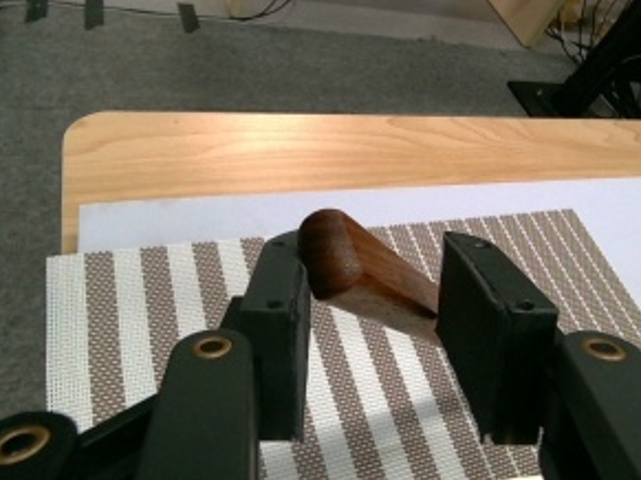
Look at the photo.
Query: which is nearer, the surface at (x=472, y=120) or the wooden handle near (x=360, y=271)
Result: wooden handle near (x=360, y=271)
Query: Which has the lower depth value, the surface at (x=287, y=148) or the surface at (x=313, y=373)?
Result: surface at (x=313, y=373)
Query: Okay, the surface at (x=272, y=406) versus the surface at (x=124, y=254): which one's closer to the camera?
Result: surface at (x=272, y=406)
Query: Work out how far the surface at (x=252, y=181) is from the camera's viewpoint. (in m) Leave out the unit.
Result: 0.286
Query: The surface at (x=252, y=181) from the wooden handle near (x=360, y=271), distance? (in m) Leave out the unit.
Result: 0.203
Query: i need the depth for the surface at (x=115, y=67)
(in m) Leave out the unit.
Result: 1.316
